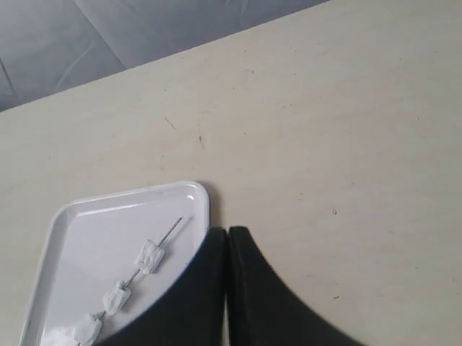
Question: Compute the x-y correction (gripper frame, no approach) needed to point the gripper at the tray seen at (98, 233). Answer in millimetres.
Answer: left: 145 millimetres / down: 150 millimetres

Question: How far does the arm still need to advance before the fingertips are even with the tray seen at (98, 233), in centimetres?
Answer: 24.9 centimetres

